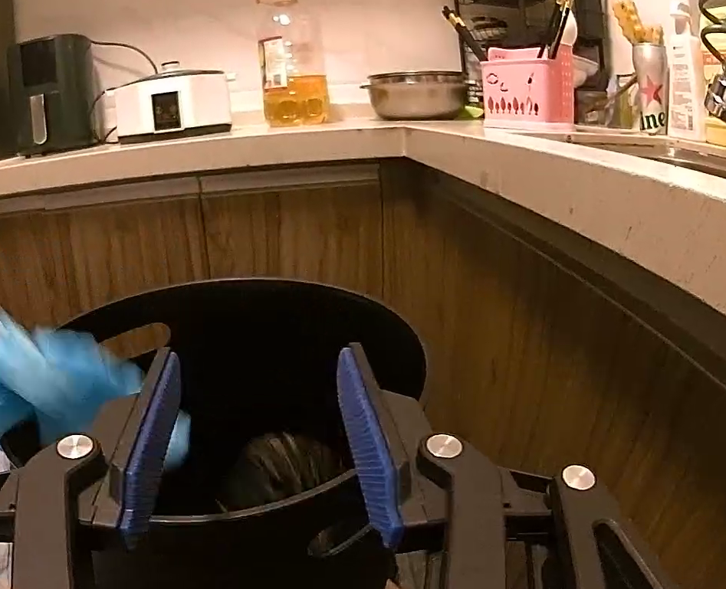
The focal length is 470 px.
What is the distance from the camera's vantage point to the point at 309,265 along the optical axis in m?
0.778

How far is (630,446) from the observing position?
266 mm

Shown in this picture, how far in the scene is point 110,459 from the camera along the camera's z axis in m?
0.076

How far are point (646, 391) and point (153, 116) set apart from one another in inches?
36.92

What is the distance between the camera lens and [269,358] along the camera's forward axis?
33.7 centimetres

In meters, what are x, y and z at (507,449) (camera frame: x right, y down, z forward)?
(0.160, 0.166, 0.468)

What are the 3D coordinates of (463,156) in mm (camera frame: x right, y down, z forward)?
(109, -140, 469)

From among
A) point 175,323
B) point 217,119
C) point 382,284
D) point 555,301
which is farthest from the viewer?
point 217,119

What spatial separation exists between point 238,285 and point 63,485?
10.40 inches

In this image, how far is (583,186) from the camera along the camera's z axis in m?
0.269

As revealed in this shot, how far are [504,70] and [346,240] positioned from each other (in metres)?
0.382

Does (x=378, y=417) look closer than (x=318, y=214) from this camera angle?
Yes

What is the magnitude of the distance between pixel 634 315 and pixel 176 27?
1248 millimetres

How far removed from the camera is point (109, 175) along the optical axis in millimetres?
647

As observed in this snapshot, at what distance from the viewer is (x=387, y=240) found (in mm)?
782

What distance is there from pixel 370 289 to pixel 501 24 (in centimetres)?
82.9

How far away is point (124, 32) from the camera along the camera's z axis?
3.295 feet

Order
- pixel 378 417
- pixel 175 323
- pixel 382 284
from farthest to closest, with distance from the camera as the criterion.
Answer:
pixel 382 284, pixel 175 323, pixel 378 417

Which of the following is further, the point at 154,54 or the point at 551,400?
the point at 154,54

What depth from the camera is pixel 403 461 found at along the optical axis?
0.085 meters

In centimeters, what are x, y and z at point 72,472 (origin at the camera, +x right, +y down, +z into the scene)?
(-5.0, 3.4, 6.8)

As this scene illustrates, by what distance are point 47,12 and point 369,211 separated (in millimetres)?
1118

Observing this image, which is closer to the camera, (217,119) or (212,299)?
(212,299)
